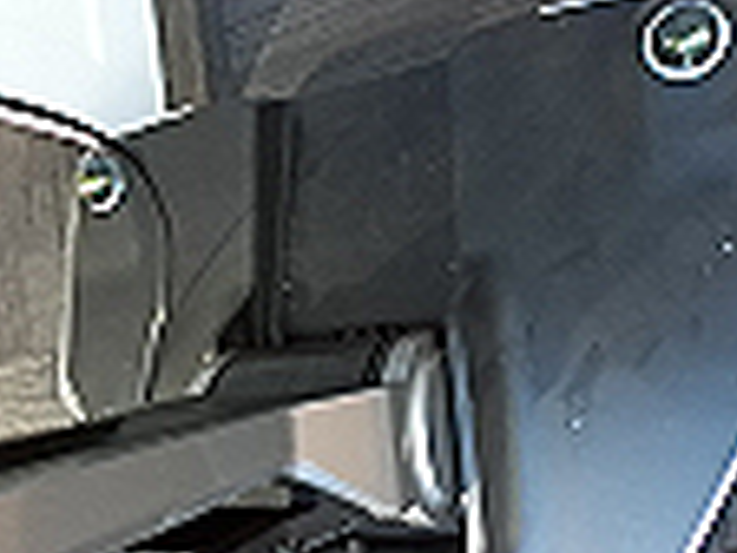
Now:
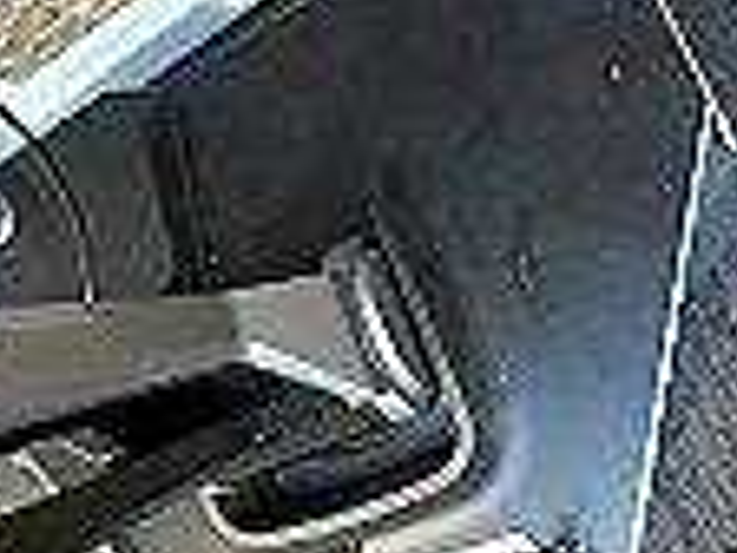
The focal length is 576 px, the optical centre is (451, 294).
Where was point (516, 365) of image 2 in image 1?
[541, 496]
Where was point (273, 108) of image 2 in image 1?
[383, 157]
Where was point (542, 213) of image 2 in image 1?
[613, 361]
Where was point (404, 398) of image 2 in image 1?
[425, 511]
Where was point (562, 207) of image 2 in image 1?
[634, 361]
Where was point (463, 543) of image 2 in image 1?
out of view
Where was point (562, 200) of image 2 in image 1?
[636, 355]
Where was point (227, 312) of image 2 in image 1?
[285, 432]
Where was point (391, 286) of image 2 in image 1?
[445, 391]
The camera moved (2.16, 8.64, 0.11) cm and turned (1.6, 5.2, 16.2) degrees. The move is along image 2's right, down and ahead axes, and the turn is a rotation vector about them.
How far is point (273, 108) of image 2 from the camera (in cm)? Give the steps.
Match in image 1: (383, 157)
Lens distortion: small
With the camera's turn undone = (383, 157) rotated by (-1.6, -5.2, -16.2) degrees = (297, 203)
Disparity in y = 203 - 108 = 95 px
Pixels from centre = 203 - 294 = -91 px
Depth = (focal length * move down - pixels from centre * move ahead) / disparity = (576 * 8.64 - (-91) * 0.11) / 95 = (4976.64 - (-10.01)) / 95 = 4986.65 / 95 = 52.5 cm
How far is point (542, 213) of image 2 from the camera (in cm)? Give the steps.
Match in image 1: (613, 361)
Lens distortion: small
With the camera's turn undone = (613, 361) rotated by (-1.6, -5.2, -16.2) degrees = (573, 336)
Disparity in y = 336 - 213 = 123 px
Pixels from centre = 336 - 294 = 42 px
Depth = (focal length * move down - pixels from centre * move ahead) / disparity = (576 * 8.64 - 42 * 0.11) / 123 = (4976.64 - 4.62) / 123 = 4972.02 / 123 = 40.4 cm
